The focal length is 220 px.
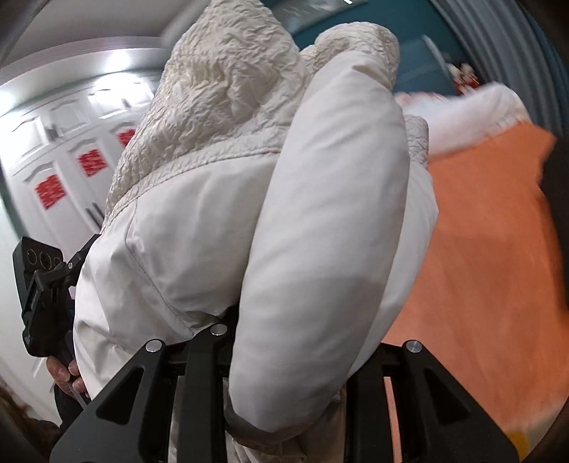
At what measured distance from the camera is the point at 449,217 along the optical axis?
43.9 cm

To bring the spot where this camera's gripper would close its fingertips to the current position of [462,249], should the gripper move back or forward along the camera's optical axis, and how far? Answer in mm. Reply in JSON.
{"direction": "forward", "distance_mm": 223}

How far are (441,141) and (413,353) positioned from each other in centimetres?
100.3

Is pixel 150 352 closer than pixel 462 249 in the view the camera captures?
Yes

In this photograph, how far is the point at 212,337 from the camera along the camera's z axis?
2.79 inches

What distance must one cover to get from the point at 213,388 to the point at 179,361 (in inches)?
0.77

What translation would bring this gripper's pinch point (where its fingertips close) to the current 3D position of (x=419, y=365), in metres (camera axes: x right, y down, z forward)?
(0.044, 0.008, -0.077)

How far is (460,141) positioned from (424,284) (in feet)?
2.360

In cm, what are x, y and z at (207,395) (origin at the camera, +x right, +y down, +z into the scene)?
(-2.1, 4.5, 4.6)

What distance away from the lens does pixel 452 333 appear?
9.87 inches

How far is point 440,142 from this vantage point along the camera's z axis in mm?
706

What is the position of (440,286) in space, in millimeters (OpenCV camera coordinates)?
(306, 106, 335)

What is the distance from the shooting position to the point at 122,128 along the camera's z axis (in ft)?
4.909

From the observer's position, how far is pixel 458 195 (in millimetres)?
463

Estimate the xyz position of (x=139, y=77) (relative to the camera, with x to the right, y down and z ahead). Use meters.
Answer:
(-1.694, -1.825, 1.665)

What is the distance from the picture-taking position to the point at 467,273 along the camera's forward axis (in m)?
0.307

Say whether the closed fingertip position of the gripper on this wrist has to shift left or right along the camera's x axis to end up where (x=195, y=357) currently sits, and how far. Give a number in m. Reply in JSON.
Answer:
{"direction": "left", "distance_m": 0.030}

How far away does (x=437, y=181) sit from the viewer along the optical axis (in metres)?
0.569

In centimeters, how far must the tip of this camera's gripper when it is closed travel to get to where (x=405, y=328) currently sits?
32.7

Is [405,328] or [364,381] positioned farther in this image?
[405,328]

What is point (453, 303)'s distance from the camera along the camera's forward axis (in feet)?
0.947

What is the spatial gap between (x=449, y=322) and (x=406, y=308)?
98 millimetres

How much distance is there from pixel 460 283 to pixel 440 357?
0.150 metres
